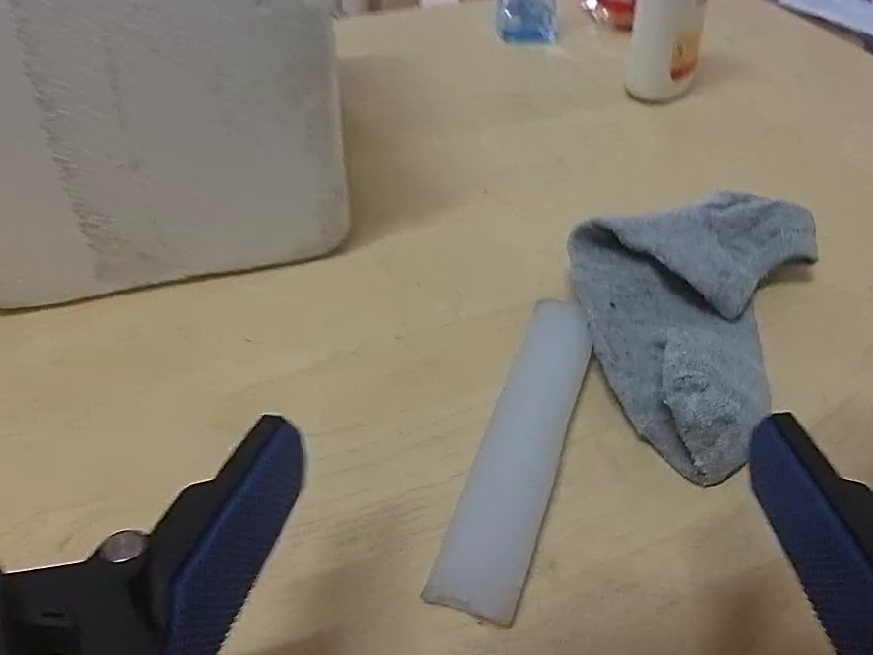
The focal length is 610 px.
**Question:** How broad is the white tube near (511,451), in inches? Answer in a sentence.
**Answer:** The real width of the white tube near (511,451) is roughly 1in.

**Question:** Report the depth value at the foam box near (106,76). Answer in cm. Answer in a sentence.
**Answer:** The range from the camera to the foam box near (106,76) is 15cm.

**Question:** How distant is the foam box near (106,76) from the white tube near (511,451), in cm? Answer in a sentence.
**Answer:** The segment joining the white tube near (511,451) and the foam box near (106,76) has a length of 17cm.

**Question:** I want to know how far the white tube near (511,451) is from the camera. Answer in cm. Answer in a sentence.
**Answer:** The white tube near (511,451) sits 16cm from the camera.

